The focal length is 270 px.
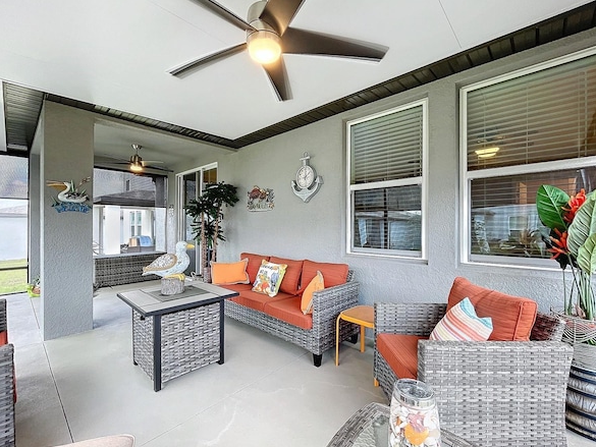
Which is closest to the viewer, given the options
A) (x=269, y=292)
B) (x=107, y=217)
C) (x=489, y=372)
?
(x=489, y=372)

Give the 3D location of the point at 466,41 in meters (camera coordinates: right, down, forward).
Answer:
(1.38, -1.50, 2.33)

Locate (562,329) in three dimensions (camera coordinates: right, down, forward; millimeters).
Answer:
(1519, 610, 1612)

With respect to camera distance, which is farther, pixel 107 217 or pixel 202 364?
pixel 107 217

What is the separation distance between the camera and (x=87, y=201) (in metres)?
3.55

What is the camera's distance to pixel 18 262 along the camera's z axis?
549cm

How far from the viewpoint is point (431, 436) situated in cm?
86

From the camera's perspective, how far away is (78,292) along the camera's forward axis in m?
3.46

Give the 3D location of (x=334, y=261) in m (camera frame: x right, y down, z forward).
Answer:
(0.49, 0.51, 3.71)

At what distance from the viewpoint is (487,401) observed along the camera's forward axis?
4.89 ft

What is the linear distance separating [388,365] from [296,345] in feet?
4.43

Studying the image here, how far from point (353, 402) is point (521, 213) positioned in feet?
7.22

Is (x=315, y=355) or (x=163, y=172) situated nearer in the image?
(x=315, y=355)

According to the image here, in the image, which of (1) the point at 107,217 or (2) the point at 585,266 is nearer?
(2) the point at 585,266

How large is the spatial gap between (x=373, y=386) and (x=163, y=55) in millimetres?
3408

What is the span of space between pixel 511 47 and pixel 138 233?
792cm

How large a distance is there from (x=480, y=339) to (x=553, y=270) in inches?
50.6

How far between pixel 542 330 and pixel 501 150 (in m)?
1.68

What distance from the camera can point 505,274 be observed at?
2.49 metres

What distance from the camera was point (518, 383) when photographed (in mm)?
1488

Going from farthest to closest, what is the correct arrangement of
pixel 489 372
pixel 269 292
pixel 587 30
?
1. pixel 269 292
2. pixel 587 30
3. pixel 489 372

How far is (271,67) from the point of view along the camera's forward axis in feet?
7.31

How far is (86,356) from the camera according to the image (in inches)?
110
